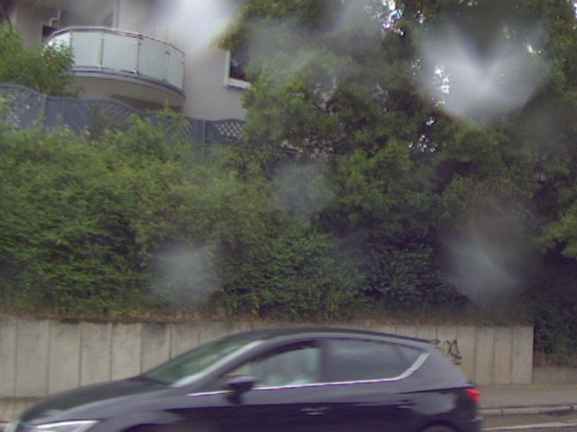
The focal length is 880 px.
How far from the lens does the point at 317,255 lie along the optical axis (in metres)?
16.6

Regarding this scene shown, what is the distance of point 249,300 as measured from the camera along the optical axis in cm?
1579

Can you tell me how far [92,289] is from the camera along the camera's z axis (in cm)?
1494

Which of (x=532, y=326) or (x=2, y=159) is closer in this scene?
(x=2, y=159)

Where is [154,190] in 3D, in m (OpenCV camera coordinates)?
(-2.33, -0.41, 15.87)

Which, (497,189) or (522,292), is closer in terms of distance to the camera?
(497,189)

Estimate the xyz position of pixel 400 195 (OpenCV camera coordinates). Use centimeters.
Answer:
(214, -36, 1668)

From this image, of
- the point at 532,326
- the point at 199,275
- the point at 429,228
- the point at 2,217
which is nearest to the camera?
the point at 2,217

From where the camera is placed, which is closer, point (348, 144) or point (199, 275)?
point (199, 275)

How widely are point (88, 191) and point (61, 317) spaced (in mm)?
2072

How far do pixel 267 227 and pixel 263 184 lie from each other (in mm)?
751

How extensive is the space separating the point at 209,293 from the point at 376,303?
3407 millimetres

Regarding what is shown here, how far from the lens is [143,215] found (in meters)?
15.3

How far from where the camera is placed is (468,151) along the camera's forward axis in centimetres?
1649

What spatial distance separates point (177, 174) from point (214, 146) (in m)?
2.28

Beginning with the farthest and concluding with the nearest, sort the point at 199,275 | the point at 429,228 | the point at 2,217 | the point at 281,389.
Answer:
1. the point at 429,228
2. the point at 199,275
3. the point at 2,217
4. the point at 281,389

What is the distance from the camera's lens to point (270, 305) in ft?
52.6

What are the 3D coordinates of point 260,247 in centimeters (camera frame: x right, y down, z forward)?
(-48, 55, 1594)

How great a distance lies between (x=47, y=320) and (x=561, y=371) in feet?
36.2

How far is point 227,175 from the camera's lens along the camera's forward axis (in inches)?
585

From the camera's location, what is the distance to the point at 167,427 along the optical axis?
21.6ft

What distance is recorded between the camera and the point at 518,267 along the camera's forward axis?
21983mm

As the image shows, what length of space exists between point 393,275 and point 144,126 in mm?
5431
